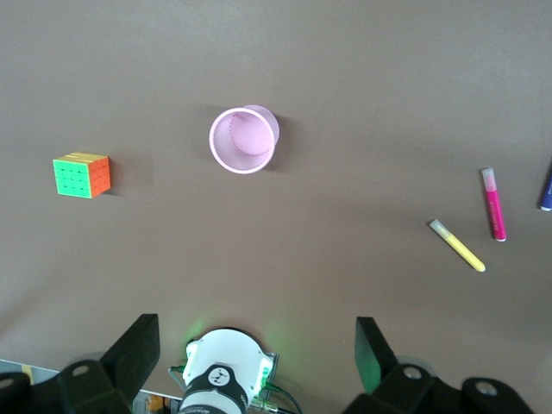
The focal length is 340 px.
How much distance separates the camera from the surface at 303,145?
Roughly 54.5 cm.

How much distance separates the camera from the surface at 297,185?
Roughly 57.1 cm.

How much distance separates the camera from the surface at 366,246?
Roughly 60.0 cm.

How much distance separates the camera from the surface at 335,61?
Roughly 49.3 cm.

